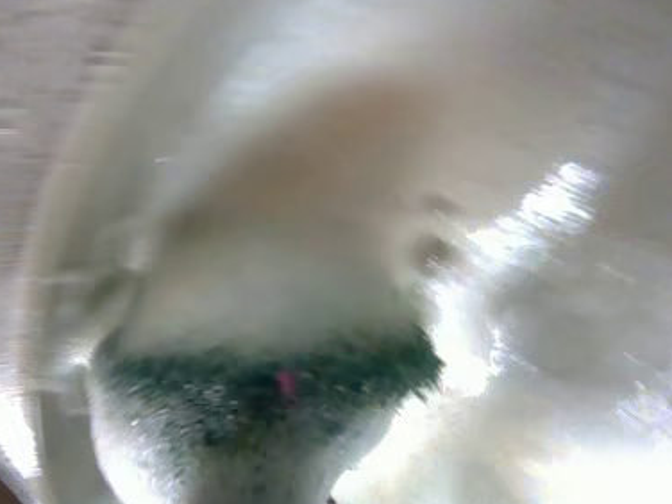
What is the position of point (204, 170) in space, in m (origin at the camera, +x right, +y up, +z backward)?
(-0.018, 0.011, -0.079)

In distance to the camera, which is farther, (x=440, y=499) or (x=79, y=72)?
(x=440, y=499)

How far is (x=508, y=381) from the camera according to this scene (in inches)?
3.71

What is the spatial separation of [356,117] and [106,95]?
3.2 cm

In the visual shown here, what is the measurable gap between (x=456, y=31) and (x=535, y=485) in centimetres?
7.6

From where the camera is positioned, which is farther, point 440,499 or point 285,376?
point 440,499

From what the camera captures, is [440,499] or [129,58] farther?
[440,499]

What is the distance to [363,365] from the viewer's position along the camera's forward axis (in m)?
0.081

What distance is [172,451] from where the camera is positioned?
0.074m

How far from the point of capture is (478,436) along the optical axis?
9.9 cm

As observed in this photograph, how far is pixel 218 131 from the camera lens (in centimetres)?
7.6

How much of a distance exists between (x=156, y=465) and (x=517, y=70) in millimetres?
67

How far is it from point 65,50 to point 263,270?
0.125ft

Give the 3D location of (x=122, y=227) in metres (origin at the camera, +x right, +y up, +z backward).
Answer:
(-0.031, 0.004, -0.082)

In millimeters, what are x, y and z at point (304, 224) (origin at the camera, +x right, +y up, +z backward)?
(-5, 4, -83)

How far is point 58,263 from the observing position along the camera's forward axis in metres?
0.085

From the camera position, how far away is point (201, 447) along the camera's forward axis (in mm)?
74

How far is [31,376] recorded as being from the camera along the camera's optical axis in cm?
9.8

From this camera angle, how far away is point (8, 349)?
0.096 metres

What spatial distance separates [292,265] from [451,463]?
1.86 inches
